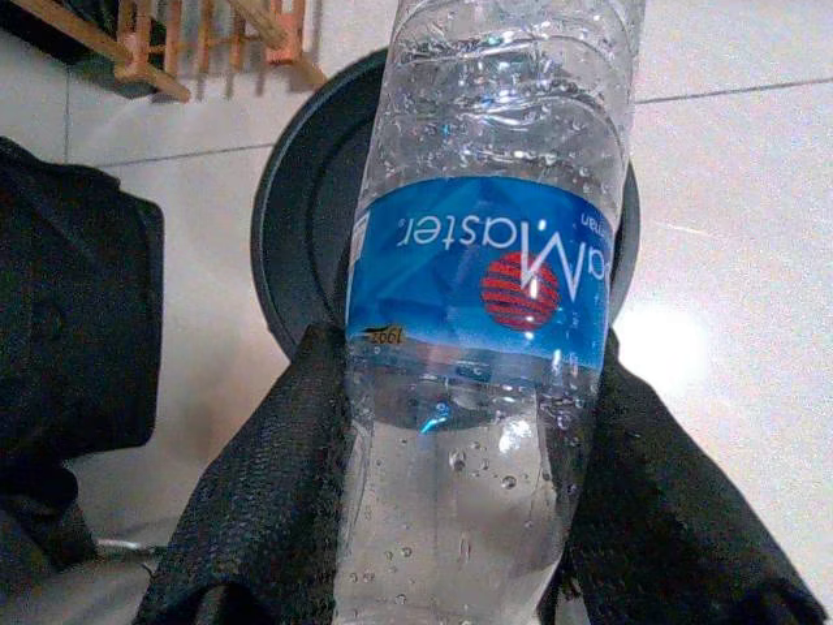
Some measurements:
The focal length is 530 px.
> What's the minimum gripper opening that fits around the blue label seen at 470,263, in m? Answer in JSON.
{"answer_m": 0.025}
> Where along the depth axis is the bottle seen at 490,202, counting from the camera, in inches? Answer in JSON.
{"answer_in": 3.0}
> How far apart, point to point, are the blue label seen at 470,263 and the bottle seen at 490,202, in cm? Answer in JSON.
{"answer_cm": 1.0}
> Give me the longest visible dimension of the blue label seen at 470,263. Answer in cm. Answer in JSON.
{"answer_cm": 4.1}
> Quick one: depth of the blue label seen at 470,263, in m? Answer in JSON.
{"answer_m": 0.074}
